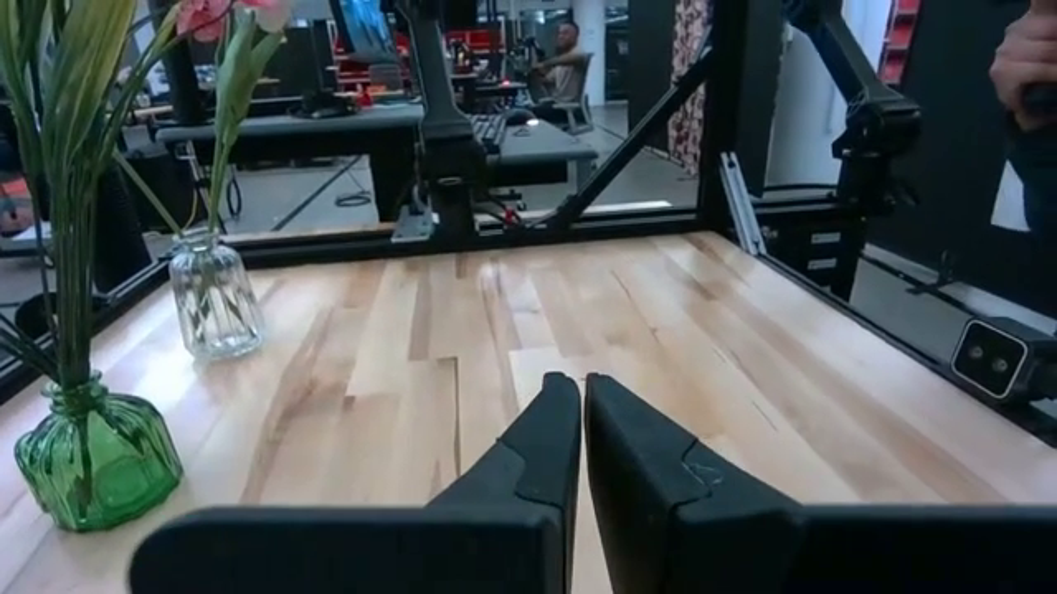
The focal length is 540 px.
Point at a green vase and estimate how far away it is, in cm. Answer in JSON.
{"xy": [96, 459], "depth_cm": 29.4}
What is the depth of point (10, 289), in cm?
287.3
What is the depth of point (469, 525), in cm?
3.5
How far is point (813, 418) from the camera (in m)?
0.37
